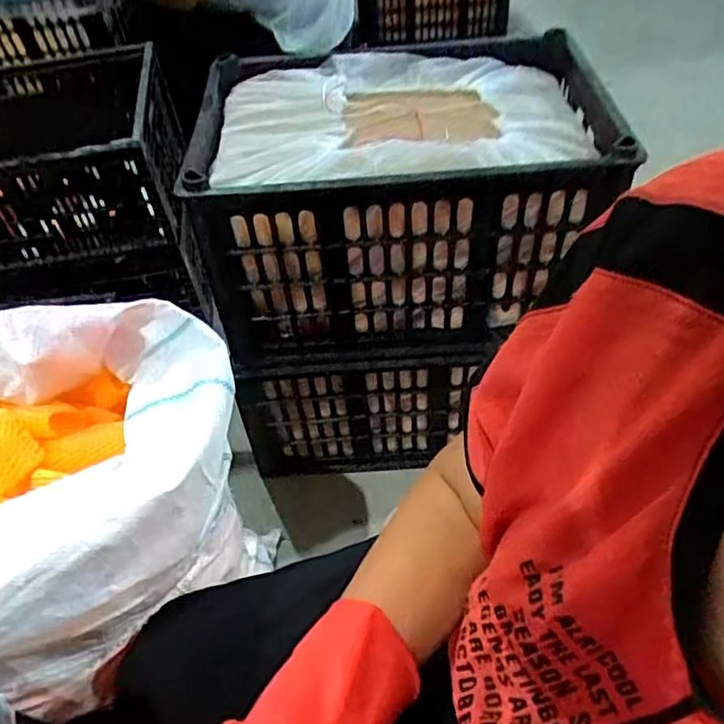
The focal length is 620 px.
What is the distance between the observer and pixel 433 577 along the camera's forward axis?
1.234 feet

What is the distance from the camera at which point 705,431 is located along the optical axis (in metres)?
0.22

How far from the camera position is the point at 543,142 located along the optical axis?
2.344 ft

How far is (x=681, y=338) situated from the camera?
0.755ft

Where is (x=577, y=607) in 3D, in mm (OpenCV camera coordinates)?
(94, 108, 270)

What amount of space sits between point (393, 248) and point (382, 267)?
34 millimetres

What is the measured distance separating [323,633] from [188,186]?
503mm

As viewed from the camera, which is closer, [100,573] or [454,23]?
[100,573]

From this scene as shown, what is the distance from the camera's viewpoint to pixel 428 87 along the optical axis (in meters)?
0.83

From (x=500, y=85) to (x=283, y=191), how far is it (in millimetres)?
353

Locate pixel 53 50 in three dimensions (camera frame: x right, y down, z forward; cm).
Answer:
(-67.1, -67.6, 133.7)

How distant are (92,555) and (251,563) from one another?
44.1 centimetres

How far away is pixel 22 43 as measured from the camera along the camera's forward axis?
1308mm

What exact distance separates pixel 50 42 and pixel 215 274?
3.031ft

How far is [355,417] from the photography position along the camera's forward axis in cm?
101.4

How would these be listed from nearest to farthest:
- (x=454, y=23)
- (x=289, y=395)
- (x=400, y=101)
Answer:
(x=400, y=101) → (x=289, y=395) → (x=454, y=23)

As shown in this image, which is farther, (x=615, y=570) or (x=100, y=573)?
(x=100, y=573)

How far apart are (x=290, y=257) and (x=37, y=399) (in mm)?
334

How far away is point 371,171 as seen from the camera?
0.69 meters

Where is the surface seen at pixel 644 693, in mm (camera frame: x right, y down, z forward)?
(122, 144, 267)

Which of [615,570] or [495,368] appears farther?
[495,368]

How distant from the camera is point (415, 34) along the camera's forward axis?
1994 mm

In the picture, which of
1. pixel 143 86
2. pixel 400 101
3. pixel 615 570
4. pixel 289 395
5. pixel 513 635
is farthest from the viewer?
pixel 143 86
